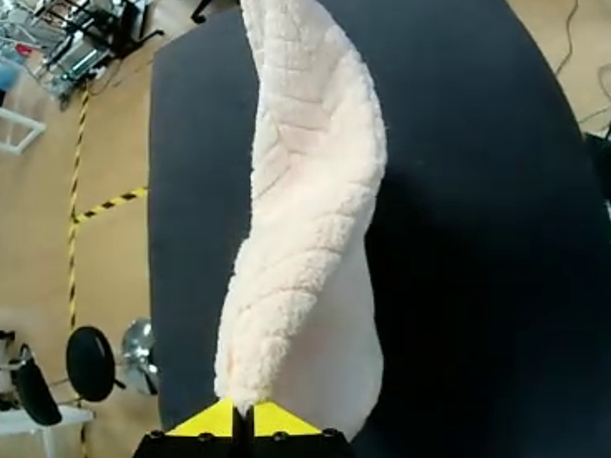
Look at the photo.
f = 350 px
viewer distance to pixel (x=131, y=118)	5.7 feet
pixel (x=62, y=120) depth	6.7 feet
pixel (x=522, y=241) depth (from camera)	1.2 feet
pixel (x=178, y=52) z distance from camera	2.0 feet
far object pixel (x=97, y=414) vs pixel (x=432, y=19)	Pixel (x=97, y=414)
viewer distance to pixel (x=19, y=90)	8.6 feet
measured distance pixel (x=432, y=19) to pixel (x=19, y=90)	13.2 feet
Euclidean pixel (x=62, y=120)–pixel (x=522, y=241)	9.0 feet
